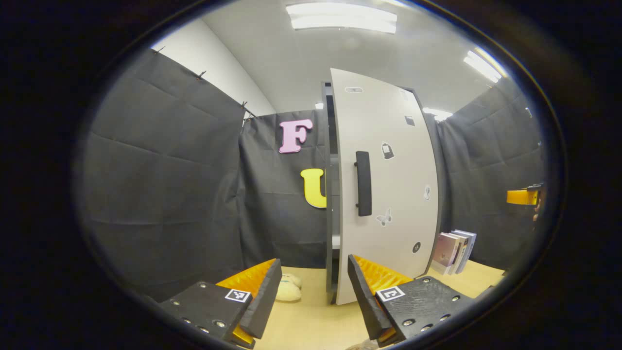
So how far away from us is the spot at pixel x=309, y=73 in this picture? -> Its depth is about 2.07 metres.
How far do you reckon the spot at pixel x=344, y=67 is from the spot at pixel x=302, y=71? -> 0.71 metres
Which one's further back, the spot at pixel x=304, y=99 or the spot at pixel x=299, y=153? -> The spot at pixel x=304, y=99, by depth.
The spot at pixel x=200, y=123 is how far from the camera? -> It's about 0.78 metres away.
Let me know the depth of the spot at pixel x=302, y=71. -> I'd say 2.02 metres.
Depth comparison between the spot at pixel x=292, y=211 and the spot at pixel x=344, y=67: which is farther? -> The spot at pixel x=344, y=67 is the farther one.
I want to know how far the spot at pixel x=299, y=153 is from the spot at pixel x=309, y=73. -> Looks like 1.97 metres.
